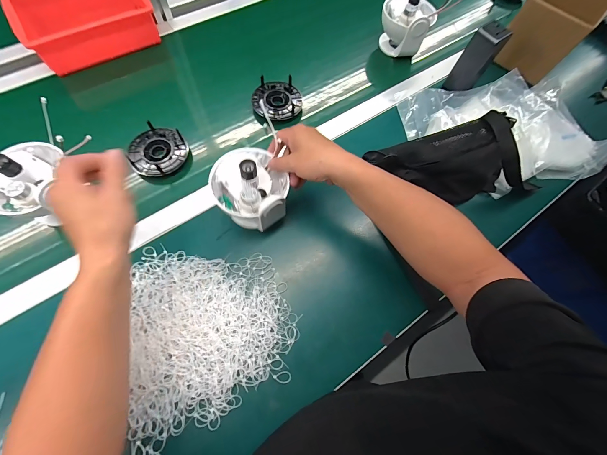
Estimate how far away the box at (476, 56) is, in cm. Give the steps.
Endpoints: (501, 24), (450, 90)
Real span: about 16.3 cm
Apparent span = sqrt((501 - 450)^2 + (90 - 24)^2) = 83 px
Focal length: about 270 px
Depth = focal length * real span / apparent span = 270 * 16.3 / 83 = 53.0 cm
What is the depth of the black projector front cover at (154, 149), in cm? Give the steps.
Endpoints: (127, 151), (190, 151)
Real span: about 11.7 cm
Apparent span = 190 - 127 = 63 px
Depth = focal length * real span / apparent span = 270 * 11.7 / 63 = 50.1 cm
